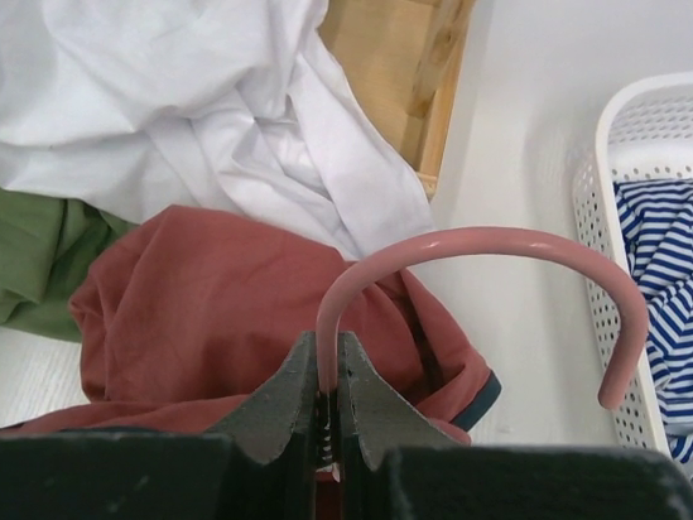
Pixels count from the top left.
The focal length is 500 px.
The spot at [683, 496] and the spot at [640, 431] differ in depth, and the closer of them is the spot at [683, 496].
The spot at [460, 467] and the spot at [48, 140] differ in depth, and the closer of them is the spot at [460, 467].
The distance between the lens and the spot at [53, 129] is 0.328 metres.
